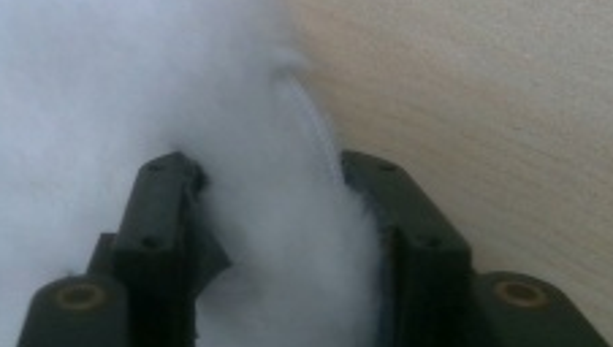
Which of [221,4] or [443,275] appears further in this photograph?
[221,4]

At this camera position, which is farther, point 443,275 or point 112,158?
point 112,158

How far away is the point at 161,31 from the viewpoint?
100 mm

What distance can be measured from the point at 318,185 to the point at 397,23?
0.040 metres

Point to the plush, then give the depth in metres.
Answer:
(20, 107), 0.113 metres

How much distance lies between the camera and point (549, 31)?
11.4 centimetres

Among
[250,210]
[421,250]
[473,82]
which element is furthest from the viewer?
[473,82]

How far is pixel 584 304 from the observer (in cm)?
12.1

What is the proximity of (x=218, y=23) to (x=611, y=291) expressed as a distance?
8.8 centimetres

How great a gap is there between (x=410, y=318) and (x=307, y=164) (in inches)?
1.26

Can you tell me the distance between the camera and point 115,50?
0.341 feet

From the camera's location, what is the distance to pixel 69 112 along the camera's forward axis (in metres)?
0.111

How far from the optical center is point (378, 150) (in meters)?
0.116

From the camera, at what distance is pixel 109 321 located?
62mm

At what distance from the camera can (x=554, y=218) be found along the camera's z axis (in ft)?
0.392

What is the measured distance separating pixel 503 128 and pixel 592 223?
0.078 feet

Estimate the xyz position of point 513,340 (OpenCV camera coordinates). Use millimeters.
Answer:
(21, 17, 65)

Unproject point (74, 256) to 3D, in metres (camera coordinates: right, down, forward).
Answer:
(-0.048, 0.017, 0.118)
